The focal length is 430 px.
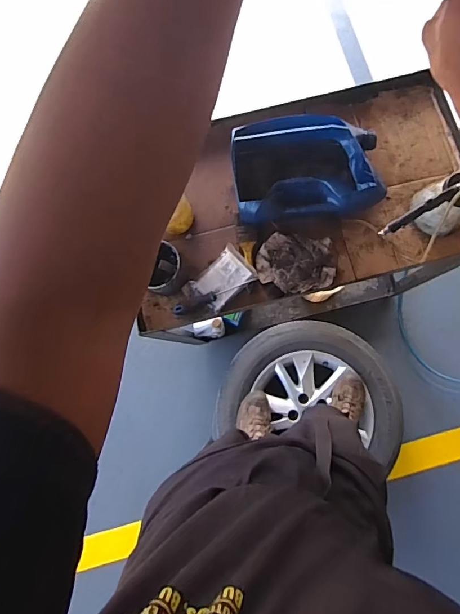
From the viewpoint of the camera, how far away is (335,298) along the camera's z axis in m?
1.68

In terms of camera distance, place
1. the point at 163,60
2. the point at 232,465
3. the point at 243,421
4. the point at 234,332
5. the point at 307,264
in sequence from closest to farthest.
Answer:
the point at 163,60
the point at 232,465
the point at 307,264
the point at 243,421
the point at 234,332

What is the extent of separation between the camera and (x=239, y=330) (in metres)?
1.69

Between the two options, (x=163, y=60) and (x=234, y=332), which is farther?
(x=234, y=332)

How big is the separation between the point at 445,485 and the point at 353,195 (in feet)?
3.93

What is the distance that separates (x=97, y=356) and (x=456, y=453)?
5.498ft

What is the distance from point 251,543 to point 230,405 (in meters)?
1.16

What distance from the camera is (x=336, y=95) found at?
3.250ft

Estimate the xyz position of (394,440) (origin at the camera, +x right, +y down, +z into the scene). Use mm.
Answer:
(553, 440, 1458)

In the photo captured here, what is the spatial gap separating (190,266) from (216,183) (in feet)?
0.71

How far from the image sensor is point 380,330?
1.67m

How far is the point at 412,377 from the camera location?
1.64 m

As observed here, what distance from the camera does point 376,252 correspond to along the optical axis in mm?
941

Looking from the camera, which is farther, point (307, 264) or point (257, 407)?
point (257, 407)

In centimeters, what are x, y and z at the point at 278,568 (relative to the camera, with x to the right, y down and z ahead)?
(3.6, 18.8, 33.1)

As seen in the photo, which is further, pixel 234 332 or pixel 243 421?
pixel 234 332

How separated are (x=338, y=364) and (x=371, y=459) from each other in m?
0.83

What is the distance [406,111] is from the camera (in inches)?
38.20

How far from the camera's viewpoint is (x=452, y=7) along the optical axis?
1.066ft

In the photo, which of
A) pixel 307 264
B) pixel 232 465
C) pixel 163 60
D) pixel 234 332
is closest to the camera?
pixel 163 60

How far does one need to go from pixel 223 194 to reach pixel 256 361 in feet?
2.38

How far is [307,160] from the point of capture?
4.474 ft

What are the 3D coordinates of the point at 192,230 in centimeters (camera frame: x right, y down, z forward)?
(-8.6, -18.0, 98.6)
